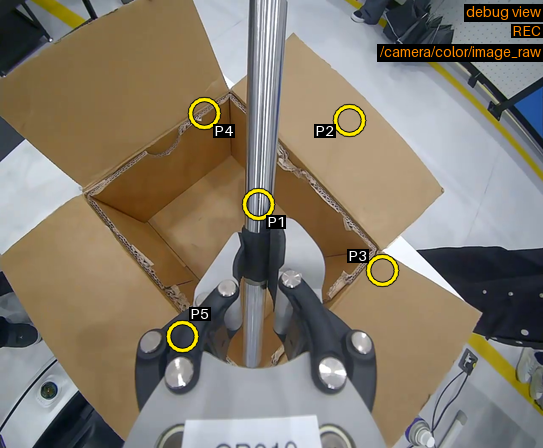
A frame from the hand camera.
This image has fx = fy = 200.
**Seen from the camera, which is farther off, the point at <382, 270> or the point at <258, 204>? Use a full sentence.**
Between the point at <382, 270> and the point at <258, 204>, the one lying at greater depth is the point at <382, 270>.

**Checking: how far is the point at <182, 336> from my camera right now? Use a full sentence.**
The point at <182, 336> sits 6.6 cm from the camera.

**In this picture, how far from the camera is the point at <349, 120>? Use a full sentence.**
The distance from the camera to the point at <349, 120> is 28.1 cm.

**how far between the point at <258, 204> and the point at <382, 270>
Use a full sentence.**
From the point at <258, 204> to the point at <382, 270> it is 22.7 cm.

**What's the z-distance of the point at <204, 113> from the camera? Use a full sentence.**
The distance between the lens and the point at <204, 113> is 27.9 cm.

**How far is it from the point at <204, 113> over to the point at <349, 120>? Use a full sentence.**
The distance from the point at <204, 113> to the point at <349, 120> is 20.4 cm.

